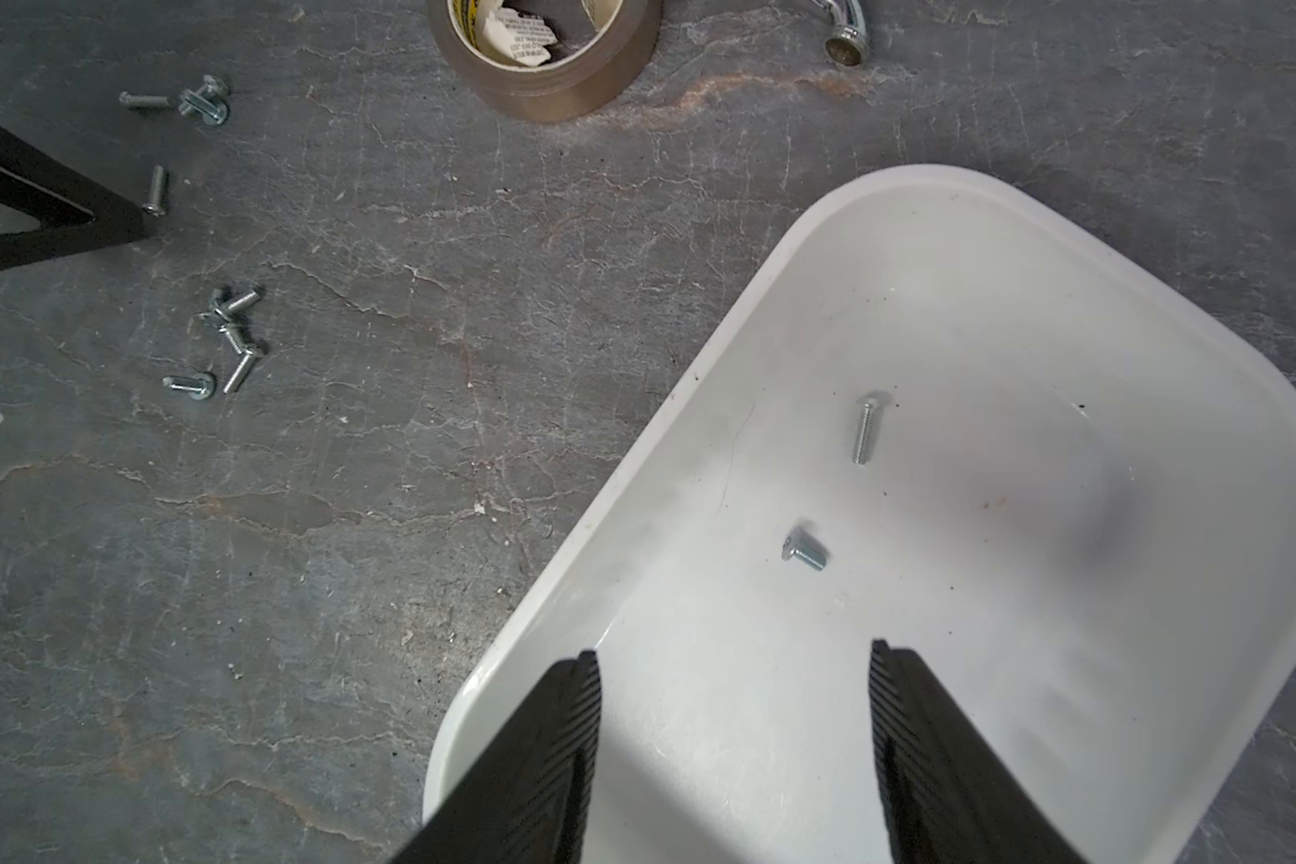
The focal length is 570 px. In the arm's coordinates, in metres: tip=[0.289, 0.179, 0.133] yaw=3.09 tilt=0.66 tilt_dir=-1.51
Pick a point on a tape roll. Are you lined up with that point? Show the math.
Tape roll: pixel (547, 92)
Going straight down, the gripper lands at: (764, 588)
Gap right in the picture ≈ -0.088 m
Gap up in the picture ≈ 0.183 m
Picture right, in the arm's axes = (cos(yaw), sin(yaw)) = (cos(3.09), sin(3.09)) = (-0.999, 0.052)
Picture up, in the arm's axes = (-sin(yaw), cos(yaw)) = (-0.052, -0.999)
Move = gap right * picture right + gap up * picture up = -0.088 * (-0.999, 0.052) + 0.183 * (-0.052, -0.999) = (0.078, -0.187) m
New position = tip + move = (0.289, 0.179) + (0.078, -0.187) = (0.367, -0.008) m
Length of the move = sqrt(0.078^2 + (-0.187)^2) = 0.203 m
Lined up (within 0.02 m)? 0.203 >= 0.02, so no
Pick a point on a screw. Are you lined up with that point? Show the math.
Screw: pixel (193, 384)
Going straight down, the gripper lands at: (764, 588)
Gap right in the picture ≈ -0.248 m
Gap up in the picture ≈ 0.074 m
Picture right, in the arm's axes = (cos(yaw), sin(yaw)) = (cos(3.09), sin(3.09)) = (-0.999, 0.052)
Picture up, in the arm's axes = (-sin(yaw), cos(yaw)) = (-0.052, -0.999)
Move = gap right * picture right + gap up * picture up = -0.248 * (-0.999, 0.052) + 0.074 * (-0.052, -0.999) = (0.244, -0.087) m
New position = tip + move = (0.289, 0.179) + (0.244, -0.087) = (0.533, 0.092) m
Length of the move = sqrt(0.244^2 + (-0.087)^2) = 0.259 m
Lined up (within 0.02 m)? 0.259 >= 0.02, so no
